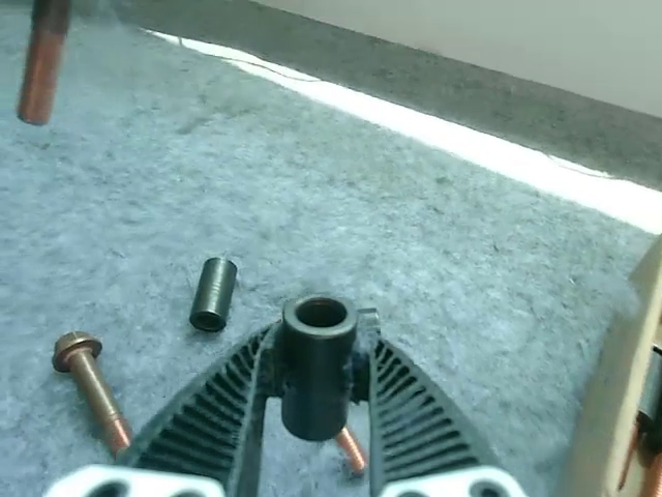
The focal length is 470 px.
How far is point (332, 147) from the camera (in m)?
0.34
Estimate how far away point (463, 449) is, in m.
0.08
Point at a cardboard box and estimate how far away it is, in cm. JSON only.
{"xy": [603, 432], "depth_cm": 16.7}
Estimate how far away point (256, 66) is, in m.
0.41
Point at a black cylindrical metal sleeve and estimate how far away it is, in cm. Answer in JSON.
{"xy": [212, 299], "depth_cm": 23.0}
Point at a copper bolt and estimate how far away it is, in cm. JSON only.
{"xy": [77, 349], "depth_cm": 21.0}
